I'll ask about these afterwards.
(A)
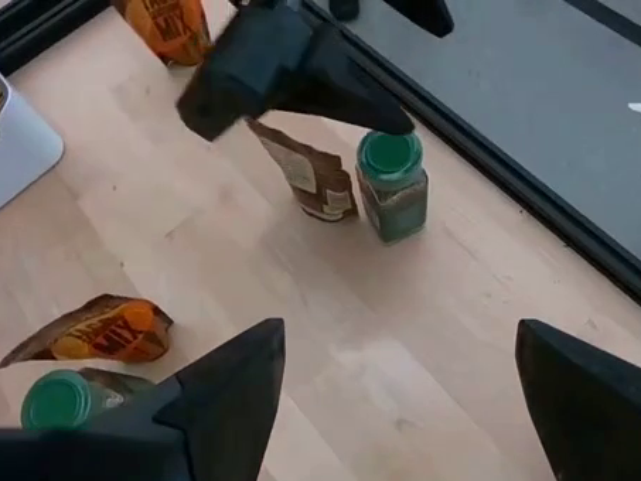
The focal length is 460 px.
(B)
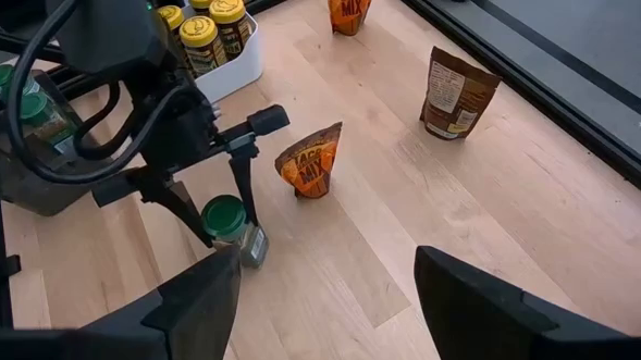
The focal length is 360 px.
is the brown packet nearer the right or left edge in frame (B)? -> right
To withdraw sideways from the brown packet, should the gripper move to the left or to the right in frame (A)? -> right
